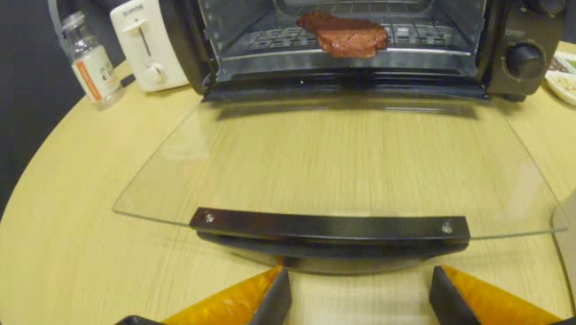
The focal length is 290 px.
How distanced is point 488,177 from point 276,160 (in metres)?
0.158

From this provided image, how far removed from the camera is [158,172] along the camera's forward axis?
245mm

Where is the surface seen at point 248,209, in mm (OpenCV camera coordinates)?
(-27, 35, 188)

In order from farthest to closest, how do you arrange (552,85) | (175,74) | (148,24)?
1. (175,74)
2. (148,24)
3. (552,85)

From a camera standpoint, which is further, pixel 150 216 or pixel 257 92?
pixel 257 92

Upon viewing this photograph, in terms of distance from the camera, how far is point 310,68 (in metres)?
0.250

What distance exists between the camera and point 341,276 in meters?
0.142

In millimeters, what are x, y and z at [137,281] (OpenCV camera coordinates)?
(-117, 94, 168)

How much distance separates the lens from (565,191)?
12.9 centimetres

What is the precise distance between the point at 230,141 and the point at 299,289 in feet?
0.527

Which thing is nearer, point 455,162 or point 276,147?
point 455,162

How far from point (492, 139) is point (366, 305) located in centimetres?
17.8

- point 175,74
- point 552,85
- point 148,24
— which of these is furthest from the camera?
point 175,74

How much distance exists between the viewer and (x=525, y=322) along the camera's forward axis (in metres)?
0.059

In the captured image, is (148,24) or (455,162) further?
(148,24)

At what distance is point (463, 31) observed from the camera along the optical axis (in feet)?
0.673

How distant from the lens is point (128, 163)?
10.68 inches

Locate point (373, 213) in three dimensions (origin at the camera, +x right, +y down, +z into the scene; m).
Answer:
(0.050, 0.035, 0.162)

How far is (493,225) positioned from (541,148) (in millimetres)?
110

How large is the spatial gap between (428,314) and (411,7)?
0.431 meters

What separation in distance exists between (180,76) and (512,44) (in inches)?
14.73

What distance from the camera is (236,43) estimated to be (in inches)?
11.54

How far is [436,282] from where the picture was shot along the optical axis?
0.377 feet
